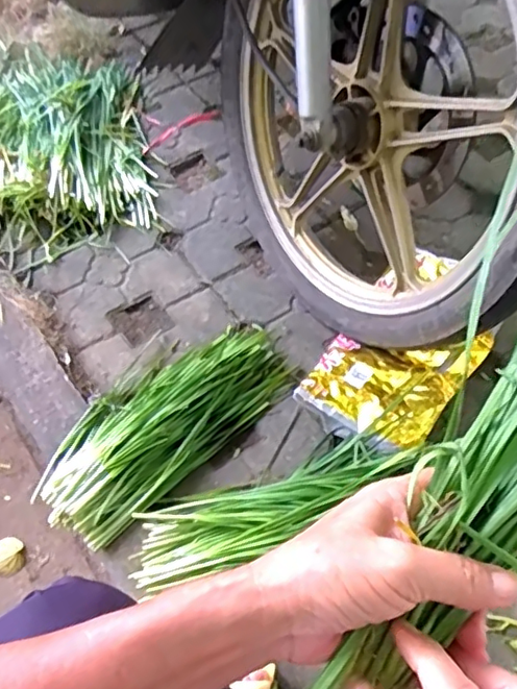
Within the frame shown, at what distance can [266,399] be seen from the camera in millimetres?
866

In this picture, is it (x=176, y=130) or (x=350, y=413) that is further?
(x=176, y=130)

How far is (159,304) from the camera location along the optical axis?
98.2 centimetres

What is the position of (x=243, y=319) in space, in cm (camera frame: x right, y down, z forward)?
(-2.5, -3.6, 95.4)

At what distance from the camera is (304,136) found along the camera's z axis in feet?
2.395

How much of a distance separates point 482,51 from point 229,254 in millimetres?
729

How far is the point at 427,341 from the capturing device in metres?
0.779

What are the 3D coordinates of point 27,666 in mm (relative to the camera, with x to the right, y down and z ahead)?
(-102, 142, 244)

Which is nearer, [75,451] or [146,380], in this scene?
[75,451]

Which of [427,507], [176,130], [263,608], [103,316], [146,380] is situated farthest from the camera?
[176,130]

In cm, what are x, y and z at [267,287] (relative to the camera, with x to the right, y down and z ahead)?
(1.3, -9.0, 99.5)

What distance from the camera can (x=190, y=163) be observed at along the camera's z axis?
116.6cm

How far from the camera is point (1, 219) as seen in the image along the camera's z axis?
104.7 cm

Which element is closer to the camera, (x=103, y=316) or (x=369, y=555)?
(x=369, y=555)

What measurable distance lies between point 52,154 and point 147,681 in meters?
1.015

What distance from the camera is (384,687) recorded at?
0.860 feet

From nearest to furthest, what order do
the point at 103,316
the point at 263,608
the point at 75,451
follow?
1. the point at 263,608
2. the point at 75,451
3. the point at 103,316

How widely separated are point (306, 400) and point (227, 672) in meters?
0.571

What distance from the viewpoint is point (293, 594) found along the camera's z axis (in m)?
0.239

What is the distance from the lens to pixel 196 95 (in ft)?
4.177

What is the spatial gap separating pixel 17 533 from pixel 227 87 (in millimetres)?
729

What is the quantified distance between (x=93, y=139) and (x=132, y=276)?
288 millimetres

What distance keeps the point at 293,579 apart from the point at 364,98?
65.0 centimetres
